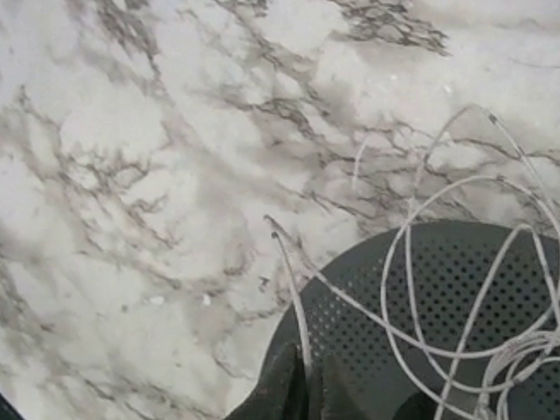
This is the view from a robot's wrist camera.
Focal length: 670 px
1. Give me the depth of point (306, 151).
Somewhere near 404 mm.
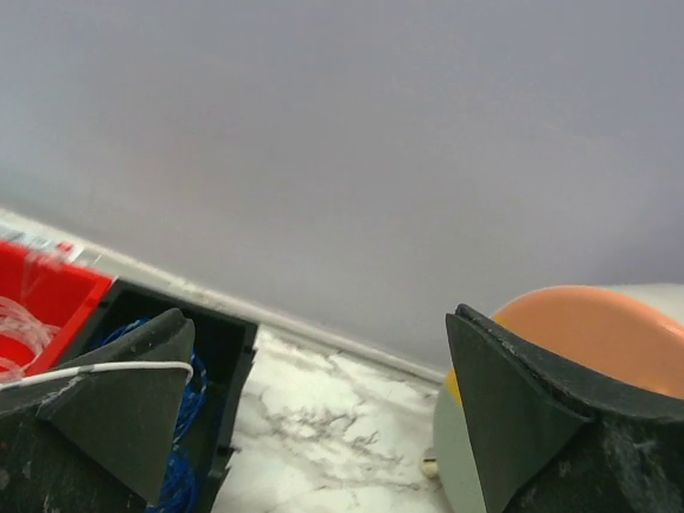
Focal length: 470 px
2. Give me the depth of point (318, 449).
Somewhere near 408 mm.
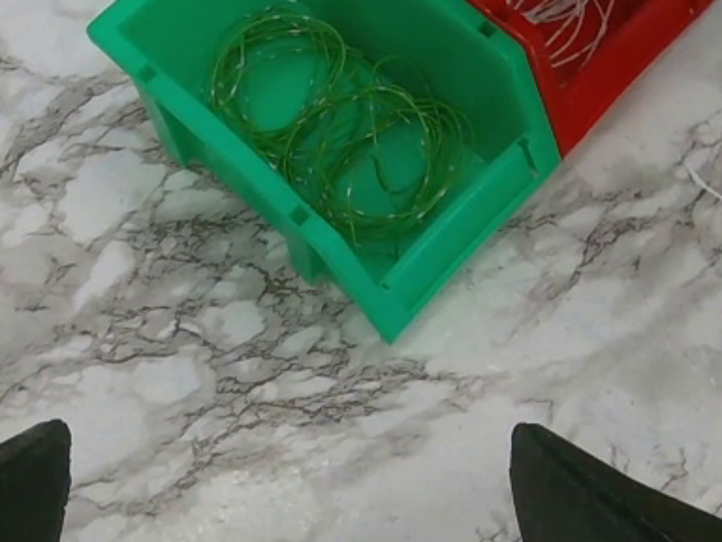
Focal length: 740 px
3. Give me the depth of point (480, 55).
Somewhere near 327 mm.
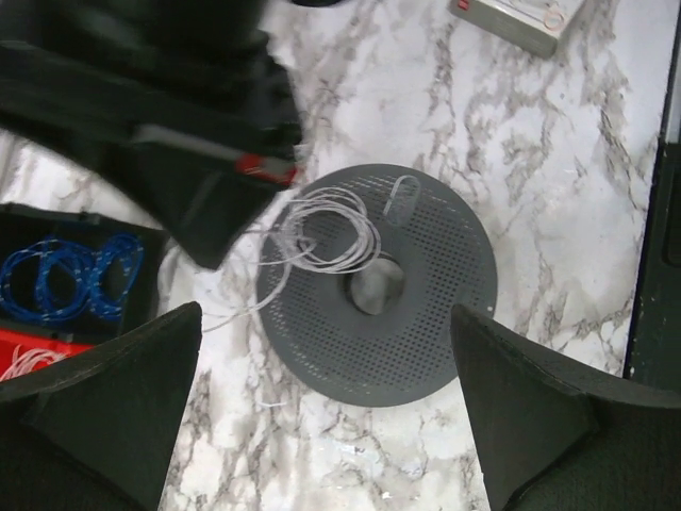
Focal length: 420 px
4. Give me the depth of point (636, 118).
Somewhere near 381 mm.
